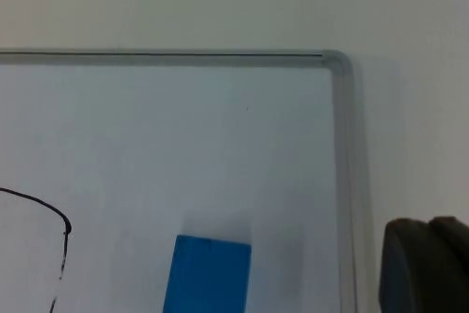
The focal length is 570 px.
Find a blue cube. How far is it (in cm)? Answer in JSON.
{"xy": [207, 282], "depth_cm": 35.3}
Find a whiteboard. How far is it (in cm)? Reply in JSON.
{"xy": [150, 152], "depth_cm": 45.6}
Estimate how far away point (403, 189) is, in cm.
42.4
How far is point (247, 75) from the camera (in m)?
0.480
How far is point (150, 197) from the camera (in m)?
0.438
